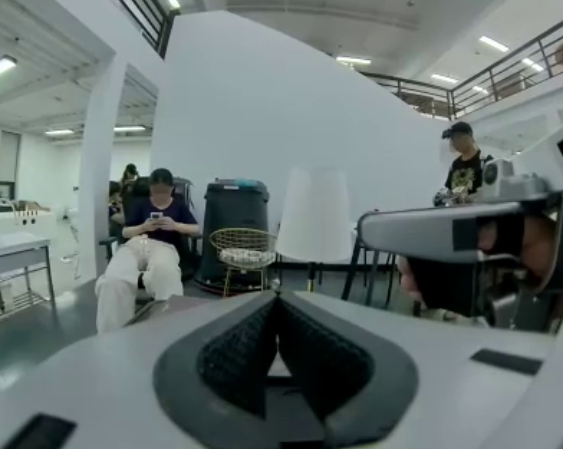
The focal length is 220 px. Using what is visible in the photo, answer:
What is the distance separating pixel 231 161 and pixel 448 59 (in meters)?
7.50

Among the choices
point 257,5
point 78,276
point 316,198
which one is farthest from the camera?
point 257,5

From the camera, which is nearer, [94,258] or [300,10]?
[94,258]

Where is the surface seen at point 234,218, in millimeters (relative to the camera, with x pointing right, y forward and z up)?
(-399, 1834, 45)

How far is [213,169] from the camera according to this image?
2.55 metres

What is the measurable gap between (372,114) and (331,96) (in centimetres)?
62.1

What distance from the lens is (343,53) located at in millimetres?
6041

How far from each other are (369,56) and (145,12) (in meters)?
7.43

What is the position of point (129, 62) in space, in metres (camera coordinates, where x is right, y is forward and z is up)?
(-1.686, 1.657, 1.737)

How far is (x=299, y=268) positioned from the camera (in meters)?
2.75

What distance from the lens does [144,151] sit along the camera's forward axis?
4.63 metres

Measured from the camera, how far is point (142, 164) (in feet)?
15.34

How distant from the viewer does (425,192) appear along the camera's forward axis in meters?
2.80

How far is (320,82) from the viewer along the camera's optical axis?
2.46 metres

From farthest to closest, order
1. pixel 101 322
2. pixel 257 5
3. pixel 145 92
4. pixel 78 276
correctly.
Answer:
1. pixel 257 5
2. pixel 145 92
3. pixel 78 276
4. pixel 101 322

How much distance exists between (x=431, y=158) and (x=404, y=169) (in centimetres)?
52.5

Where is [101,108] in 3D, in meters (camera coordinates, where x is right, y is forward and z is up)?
(-1.769, 1.526, 1.074)

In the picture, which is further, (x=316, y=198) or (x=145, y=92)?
(x=145, y=92)

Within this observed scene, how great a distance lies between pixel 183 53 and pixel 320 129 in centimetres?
226.6

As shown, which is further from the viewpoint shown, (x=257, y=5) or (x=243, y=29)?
(x=257, y=5)

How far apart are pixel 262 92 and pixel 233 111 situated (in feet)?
1.48

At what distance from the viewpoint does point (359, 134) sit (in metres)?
2.61

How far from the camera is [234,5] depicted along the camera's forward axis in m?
3.96
